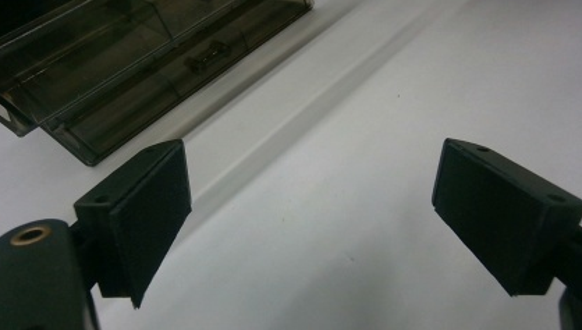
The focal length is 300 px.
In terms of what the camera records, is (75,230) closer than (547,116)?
Yes

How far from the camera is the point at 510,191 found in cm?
7.1

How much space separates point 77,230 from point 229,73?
8.25 inches

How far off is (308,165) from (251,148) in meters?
0.041

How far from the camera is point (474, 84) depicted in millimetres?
178

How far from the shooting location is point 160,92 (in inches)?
8.83

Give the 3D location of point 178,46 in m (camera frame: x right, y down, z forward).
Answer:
(-0.081, -0.086, 0.218)

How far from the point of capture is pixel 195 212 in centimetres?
16.9

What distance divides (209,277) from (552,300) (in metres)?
0.135

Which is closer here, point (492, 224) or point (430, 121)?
point (492, 224)

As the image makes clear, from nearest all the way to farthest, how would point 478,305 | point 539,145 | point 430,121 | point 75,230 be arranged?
point 75,230 → point 478,305 → point 539,145 → point 430,121

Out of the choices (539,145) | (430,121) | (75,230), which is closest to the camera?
(75,230)

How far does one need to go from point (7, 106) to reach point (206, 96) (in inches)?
5.04

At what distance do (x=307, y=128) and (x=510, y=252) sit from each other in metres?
0.133

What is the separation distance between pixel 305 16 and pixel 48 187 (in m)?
0.257

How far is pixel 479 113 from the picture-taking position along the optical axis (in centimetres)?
16.3

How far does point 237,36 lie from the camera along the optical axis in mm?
246

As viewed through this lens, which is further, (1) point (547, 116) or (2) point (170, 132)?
(2) point (170, 132)

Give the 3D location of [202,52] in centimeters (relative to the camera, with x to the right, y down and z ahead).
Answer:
(-6.8, -8.7, 23.2)

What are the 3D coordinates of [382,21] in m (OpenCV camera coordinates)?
(0.075, -0.118, 0.248)

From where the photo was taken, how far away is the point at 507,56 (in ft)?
0.610

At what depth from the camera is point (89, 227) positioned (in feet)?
0.211

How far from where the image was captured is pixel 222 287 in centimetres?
13.7
